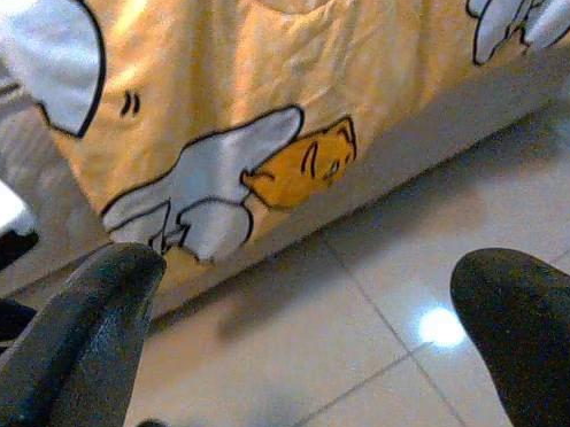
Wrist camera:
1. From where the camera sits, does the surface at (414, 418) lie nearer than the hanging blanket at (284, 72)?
no
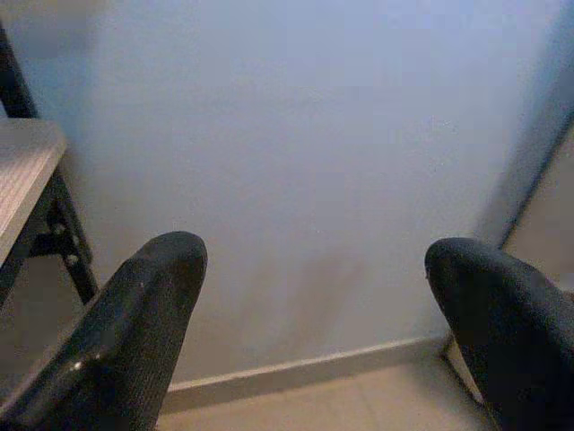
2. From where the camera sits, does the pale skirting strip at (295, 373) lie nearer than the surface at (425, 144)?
no
